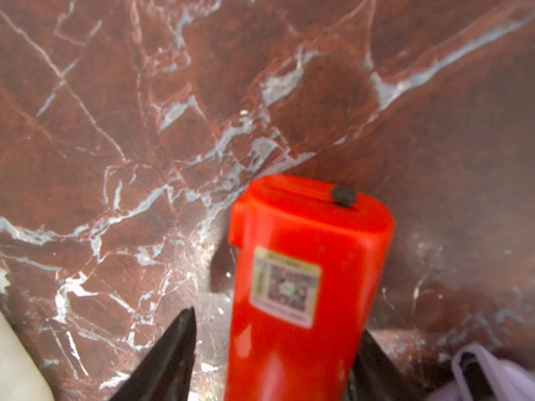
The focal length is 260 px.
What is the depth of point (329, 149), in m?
0.076
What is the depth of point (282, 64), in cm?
7.1
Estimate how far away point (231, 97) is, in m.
0.077
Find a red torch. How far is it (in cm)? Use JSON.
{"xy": [309, 245], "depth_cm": 5.5}
